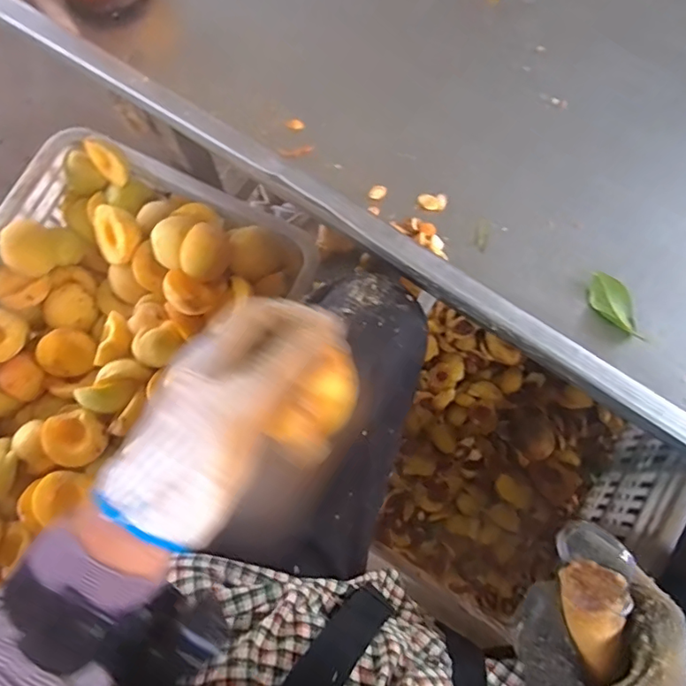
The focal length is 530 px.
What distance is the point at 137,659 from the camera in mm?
256

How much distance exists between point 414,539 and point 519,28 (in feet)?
1.939

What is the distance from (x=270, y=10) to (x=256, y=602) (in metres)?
0.554

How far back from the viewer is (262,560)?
372 mm

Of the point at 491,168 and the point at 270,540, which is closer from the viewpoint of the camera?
the point at 270,540

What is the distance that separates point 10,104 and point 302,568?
99.1cm

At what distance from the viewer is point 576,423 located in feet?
2.205

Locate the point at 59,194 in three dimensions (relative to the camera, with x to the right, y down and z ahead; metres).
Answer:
(-0.342, -0.180, 0.634)

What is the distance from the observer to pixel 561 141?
536 mm

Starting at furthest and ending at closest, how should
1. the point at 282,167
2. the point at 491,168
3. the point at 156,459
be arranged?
the point at 491,168, the point at 282,167, the point at 156,459

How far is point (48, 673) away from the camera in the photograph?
235 millimetres

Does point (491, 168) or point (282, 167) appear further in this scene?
point (491, 168)

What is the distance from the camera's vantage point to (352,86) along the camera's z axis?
21.48 inches

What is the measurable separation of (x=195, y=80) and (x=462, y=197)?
296mm

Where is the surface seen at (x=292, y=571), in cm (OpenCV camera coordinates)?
(-3.7, 16.5, 37.9)

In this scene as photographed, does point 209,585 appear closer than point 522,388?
Yes

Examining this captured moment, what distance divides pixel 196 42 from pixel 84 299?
30.1 cm

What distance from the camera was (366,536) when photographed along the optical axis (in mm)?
423

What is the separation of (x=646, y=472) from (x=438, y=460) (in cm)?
23.7

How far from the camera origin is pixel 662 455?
59.5 centimetres

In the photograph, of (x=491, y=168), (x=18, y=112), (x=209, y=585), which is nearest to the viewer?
(x=209, y=585)

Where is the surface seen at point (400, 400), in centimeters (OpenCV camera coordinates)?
(4.4, 4.4, 40.5)

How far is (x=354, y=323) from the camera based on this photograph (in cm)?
38.8
